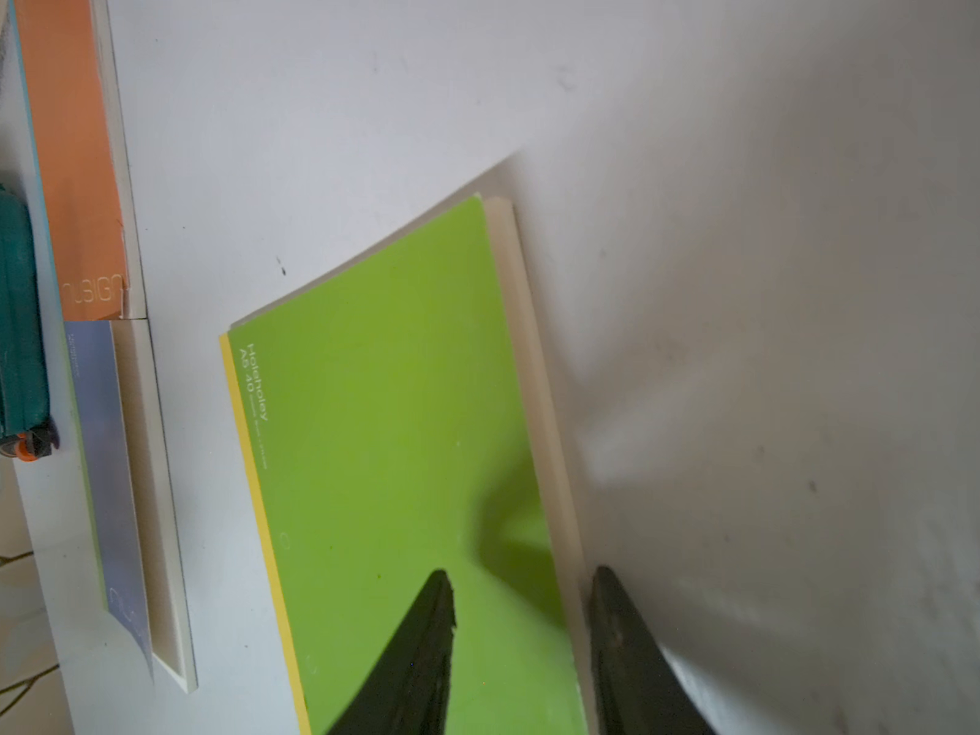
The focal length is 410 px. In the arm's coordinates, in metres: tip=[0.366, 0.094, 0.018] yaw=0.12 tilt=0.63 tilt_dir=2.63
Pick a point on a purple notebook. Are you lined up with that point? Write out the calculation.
Purple notebook: at (87, 335)
Spot straight below the gripper: (517, 591)
Error right in the picture ≈ -0.313 m
Error up in the picture ≈ 0.049 m
Picture right, in the arm's axes = (cos(yaw), sin(yaw)) = (cos(0.12), sin(0.12)) = (0.993, 0.120)
Picture up, in the arm's axes = (-sin(yaw), cos(yaw)) = (-0.120, 0.993)
Move = error right × picture right + error up × picture up = -0.313 × (0.993, 0.120) + 0.049 × (-0.120, 0.993) = (-0.317, 0.011) m
New position = tip + move = (0.366, 0.094) + (-0.317, 0.011) = (0.049, 0.105) m
Length of the move = √((-0.317)² + 0.011²) = 0.317 m
Lined up (within 0.02 m)? 0.317 ≥ 0.02, so no
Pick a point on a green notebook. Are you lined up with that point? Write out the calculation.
Green notebook: at (377, 389)
Spot straight below the gripper: (517, 591)
Error right in the picture ≈ -0.045 m
Error up in the picture ≈ 0.042 m
Picture right, in the arm's axes = (cos(yaw), sin(yaw)) = (cos(0.12), sin(0.12)) = (0.993, 0.120)
Picture up, in the arm's axes = (-sin(yaw), cos(yaw)) = (-0.120, 0.993)
Move = error right × picture right + error up × picture up = -0.045 × (0.993, 0.120) + 0.042 × (-0.120, 0.993) = (-0.050, 0.036) m
New position = tip + move = (0.366, 0.094) + (-0.050, 0.036) = (0.316, 0.130) m
Length of the move = √((-0.050)² + 0.036²) = 0.062 m
Lined up (within 0.02 m)? 0.062 ≥ 0.02, so no
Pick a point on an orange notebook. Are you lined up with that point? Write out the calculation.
Orange notebook: at (67, 52)
Spot straight below the gripper: (517, 591)
Error right in the picture ≈ -0.295 m
Error up in the picture ≈ 0.197 m
Picture right, in the arm's axes = (cos(yaw), sin(yaw)) = (cos(0.12), sin(0.12)) = (0.993, 0.120)
Picture up, in the arm's axes = (-sin(yaw), cos(yaw)) = (-0.120, 0.993)
Move = error right × picture right + error up × picture up = -0.295 × (0.993, 0.120) + 0.197 × (-0.120, 0.993) = (-0.317, 0.160) m
New position = tip + move = (0.366, 0.094) + (-0.317, 0.160) = (0.049, 0.254) m
Length of the move = √((-0.317)² + 0.160²) = 0.355 m
Lined up (within 0.02 m)? 0.355 ≥ 0.02, so no
